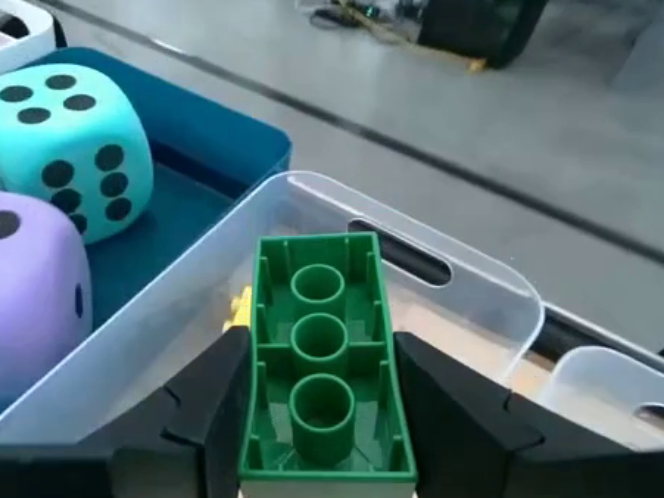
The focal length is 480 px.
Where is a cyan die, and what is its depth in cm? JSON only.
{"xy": [55, 124], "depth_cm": 24.7}
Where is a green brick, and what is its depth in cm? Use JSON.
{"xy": [326, 454], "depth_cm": 9.1}
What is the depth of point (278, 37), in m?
2.427
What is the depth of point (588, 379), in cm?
19.6
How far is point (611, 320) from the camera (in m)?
1.419
